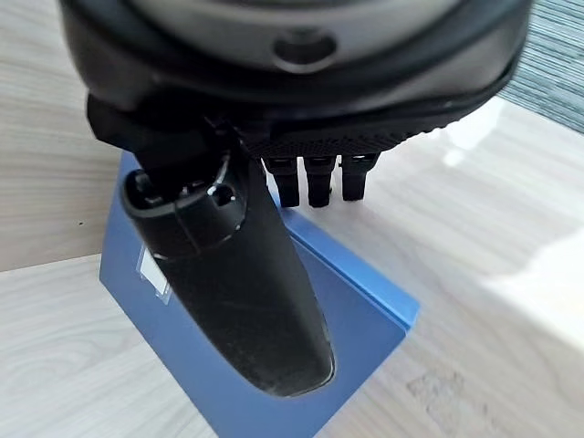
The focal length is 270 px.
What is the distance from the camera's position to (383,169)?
178mm

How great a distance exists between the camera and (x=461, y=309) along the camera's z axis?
0.536ft

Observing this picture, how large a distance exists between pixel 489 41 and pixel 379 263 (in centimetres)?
14.9

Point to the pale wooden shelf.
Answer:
[474, 274]

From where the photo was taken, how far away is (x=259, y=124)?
0.058 m

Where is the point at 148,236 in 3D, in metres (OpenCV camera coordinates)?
(-0.030, 0.002, 0.057)

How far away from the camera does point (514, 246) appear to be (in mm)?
147

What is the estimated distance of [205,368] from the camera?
0.234 m

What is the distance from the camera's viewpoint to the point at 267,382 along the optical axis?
86 mm

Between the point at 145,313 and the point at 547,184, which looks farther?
the point at 145,313

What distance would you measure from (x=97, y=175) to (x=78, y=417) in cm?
23.6

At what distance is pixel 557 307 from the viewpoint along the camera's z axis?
14.0 centimetres

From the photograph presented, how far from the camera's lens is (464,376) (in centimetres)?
16.8

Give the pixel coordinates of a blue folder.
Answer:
(370, 315)

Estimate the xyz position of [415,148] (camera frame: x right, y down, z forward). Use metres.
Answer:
(0.075, -0.048, 0.167)

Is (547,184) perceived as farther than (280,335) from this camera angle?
Yes

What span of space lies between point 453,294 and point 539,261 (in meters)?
0.045

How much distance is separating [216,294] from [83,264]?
35.0cm

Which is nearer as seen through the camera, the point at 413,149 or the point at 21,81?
the point at 413,149
